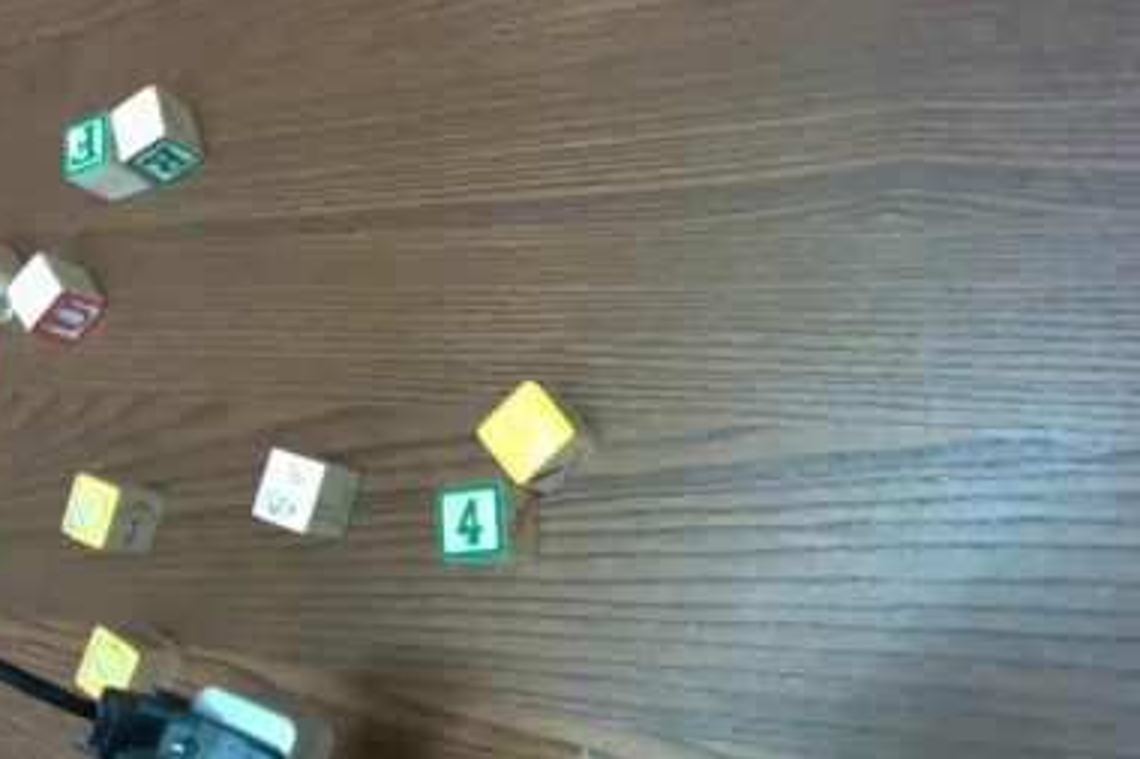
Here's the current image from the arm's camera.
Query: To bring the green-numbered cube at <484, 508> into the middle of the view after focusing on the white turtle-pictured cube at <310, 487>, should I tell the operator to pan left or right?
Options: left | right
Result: right
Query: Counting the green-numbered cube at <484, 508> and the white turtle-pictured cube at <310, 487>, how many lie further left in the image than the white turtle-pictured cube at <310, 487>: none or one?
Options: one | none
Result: none
